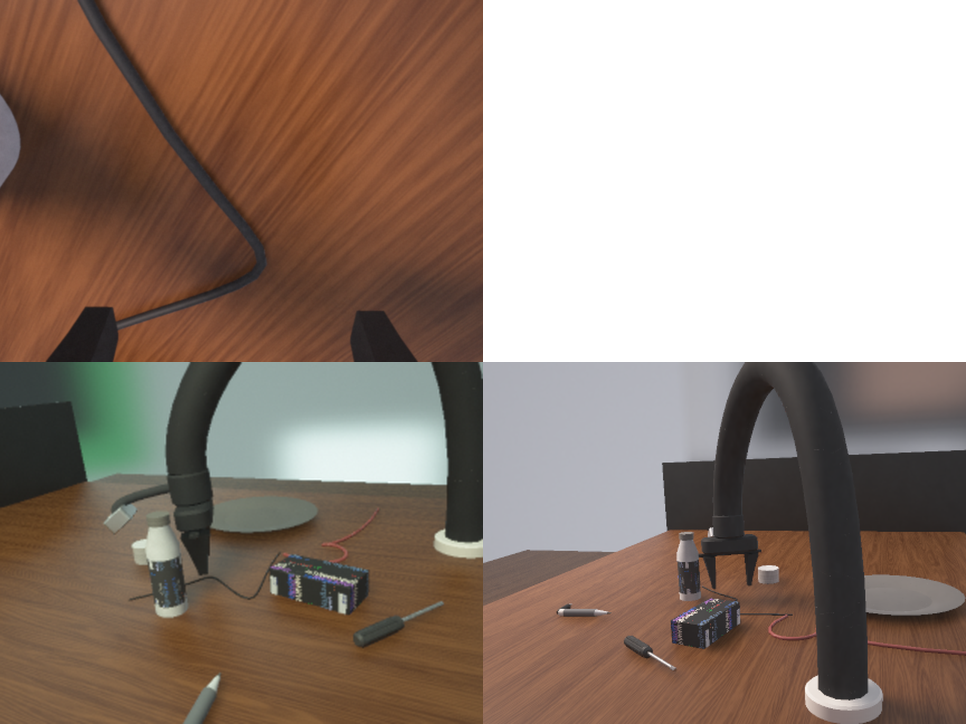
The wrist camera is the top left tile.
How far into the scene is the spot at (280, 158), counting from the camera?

12.8 cm

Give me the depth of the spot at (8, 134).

11.8 cm

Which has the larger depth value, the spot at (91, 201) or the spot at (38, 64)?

the spot at (91, 201)

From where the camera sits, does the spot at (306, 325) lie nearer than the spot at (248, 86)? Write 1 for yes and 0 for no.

0

